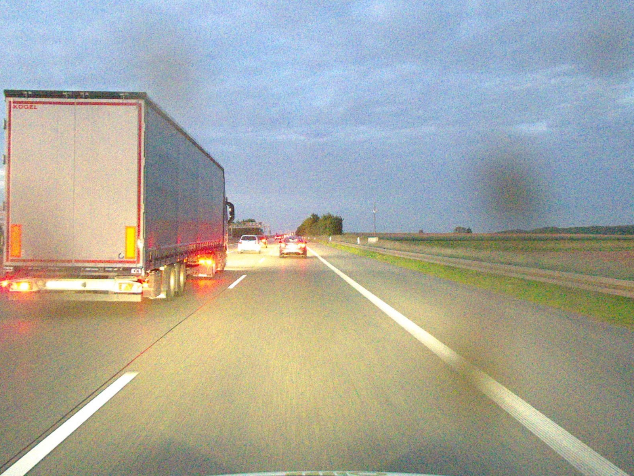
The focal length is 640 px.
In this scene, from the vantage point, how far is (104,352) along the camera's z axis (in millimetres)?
8319

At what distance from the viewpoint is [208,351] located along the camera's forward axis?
843 centimetres

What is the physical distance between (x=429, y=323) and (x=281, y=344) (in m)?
3.54

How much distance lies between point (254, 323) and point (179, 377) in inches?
173

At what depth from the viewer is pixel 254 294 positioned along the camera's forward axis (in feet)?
55.1

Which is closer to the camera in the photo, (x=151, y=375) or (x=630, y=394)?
(x=630, y=394)

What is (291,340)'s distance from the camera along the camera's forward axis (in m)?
9.31

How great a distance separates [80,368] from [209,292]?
9883mm

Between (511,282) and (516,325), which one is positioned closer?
(516,325)

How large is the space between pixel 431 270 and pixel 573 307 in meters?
13.5

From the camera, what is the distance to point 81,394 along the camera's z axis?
6.18 m

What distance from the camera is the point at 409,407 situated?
581cm

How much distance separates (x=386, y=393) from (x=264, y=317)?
19.8 feet

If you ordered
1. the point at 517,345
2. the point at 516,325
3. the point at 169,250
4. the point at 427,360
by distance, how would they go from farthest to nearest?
1. the point at 169,250
2. the point at 516,325
3. the point at 517,345
4. the point at 427,360

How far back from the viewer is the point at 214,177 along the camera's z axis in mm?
21872

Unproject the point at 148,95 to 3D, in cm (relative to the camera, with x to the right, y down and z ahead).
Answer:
(-310, -250, 1172)

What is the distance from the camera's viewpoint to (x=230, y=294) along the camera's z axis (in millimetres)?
16713

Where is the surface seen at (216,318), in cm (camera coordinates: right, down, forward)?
(-186, 142, 1186)

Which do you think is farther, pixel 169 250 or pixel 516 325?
pixel 169 250

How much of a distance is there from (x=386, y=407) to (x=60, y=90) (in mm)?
7386

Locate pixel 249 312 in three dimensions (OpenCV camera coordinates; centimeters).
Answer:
(-135, 142, 1274)

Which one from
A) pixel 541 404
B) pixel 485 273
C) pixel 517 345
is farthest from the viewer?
pixel 485 273

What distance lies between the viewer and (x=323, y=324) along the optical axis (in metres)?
11.1
